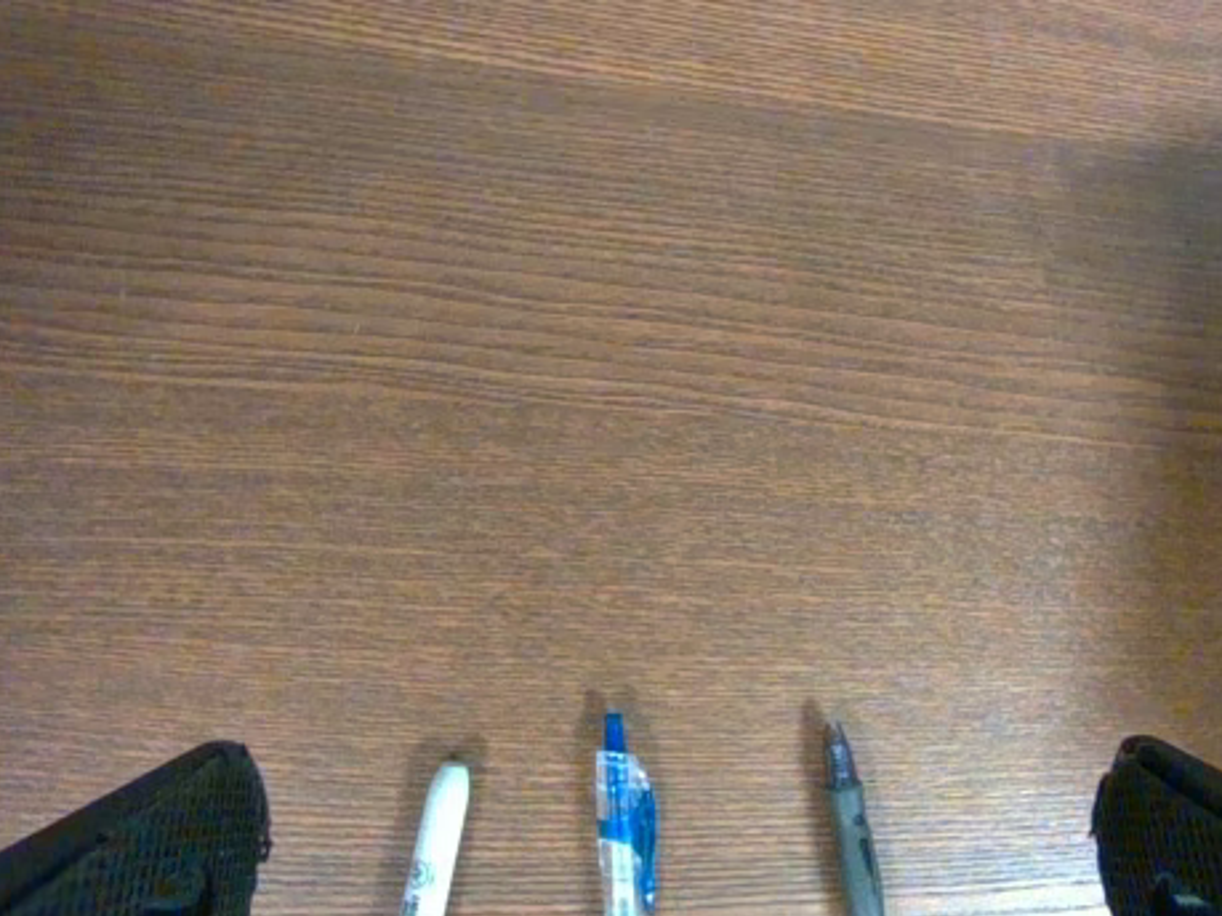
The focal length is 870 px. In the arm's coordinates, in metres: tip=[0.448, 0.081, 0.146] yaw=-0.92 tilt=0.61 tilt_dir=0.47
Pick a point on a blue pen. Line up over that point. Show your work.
Blue pen: at (624, 784)
Going straight down, the gripper lands at: (621, 675)
Gap right in the picture ≈ 0.000 m
Gap up in the picture ≈ -0.029 m
Picture right, in the arm's axes = (cos(yaw), sin(yaw)) = (cos(-0.92), sin(-0.92)) = (0.606, -0.796)
Picture up, in the arm's axes = (-sin(yaw), cos(yaw)) = (0.796, 0.606)
Move = gap right · picture right + gap up · picture up = 0.000 · (0.606, -0.796) + (-0.029) · (0.796, 0.606) = (-0.023, -0.018) m
Goal = tip + move = (0.448, 0.081) + (-0.023, -0.018) = (0.425, 0.063) m
Length of the move = √((-0.023)² + (-0.018)²) = 0.029 m
Lined up before the move (within 0.02 m)? 0.029 ≥ 0.02, so no
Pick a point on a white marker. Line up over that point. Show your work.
White marker: at (445, 797)
Going straight down, the gripper lands at: (621, 675)
Gap right in the picture ≈ -0.047 m
Gap up in the picture ≈ -0.032 m
Picture right, in the arm's axes = (cos(yaw), sin(yaw)) = (cos(-0.92), sin(-0.92)) = (0.606, -0.796)
Picture up, in the arm's axes = (-sin(yaw), cos(yaw)) = (0.796, 0.606)
Move = gap right · picture right + gap up · picture up = -0.047 · (0.606, -0.796) + (-0.032) · (0.796, 0.606) = (-0.054, 0.018) m
Goal = tip + move = (0.448, 0.081) + (-0.054, 0.018) = (0.394, 0.099) m
Length of the move = √((-0.054)² + 0.018²) = 0.057 m
Lined up before the move (within 0.02 m)? 0.057 ≥ 0.02, so no
